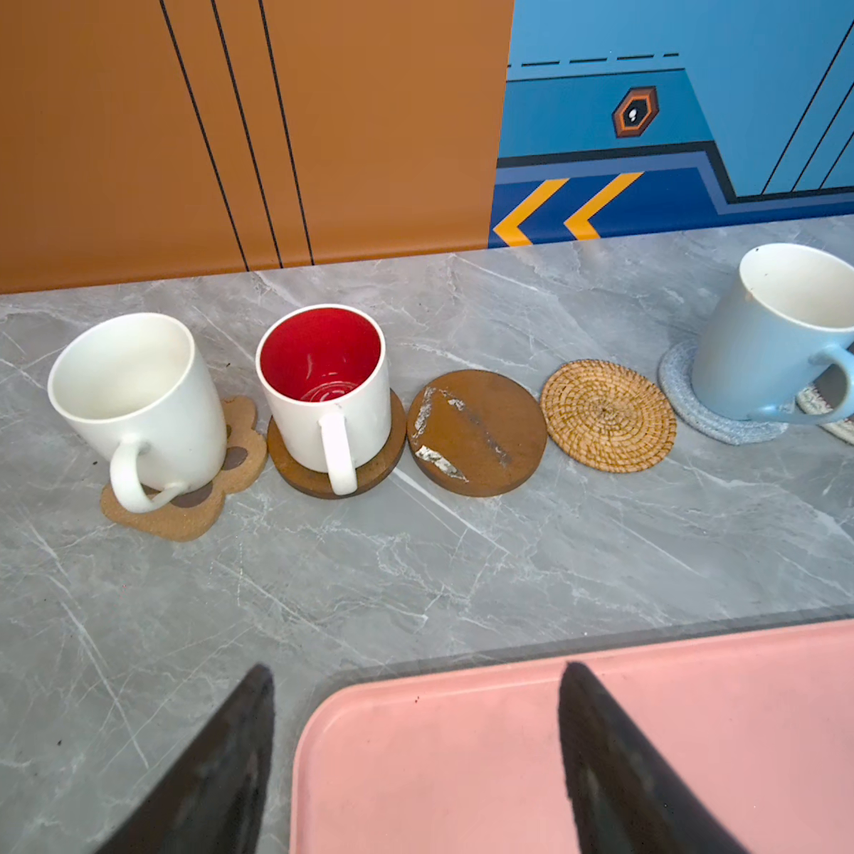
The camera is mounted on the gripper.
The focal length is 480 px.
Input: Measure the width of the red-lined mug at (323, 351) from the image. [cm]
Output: Roughly 7.7 cm.
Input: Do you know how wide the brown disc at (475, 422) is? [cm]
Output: About 10.8 cm across.
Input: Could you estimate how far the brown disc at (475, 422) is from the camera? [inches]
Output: Approximately 14.9 in.
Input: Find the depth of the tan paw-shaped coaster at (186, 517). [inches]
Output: Roughly 13.4 in.
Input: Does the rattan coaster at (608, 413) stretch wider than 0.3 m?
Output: No
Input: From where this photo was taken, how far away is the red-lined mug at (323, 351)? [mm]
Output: Looks like 347 mm.
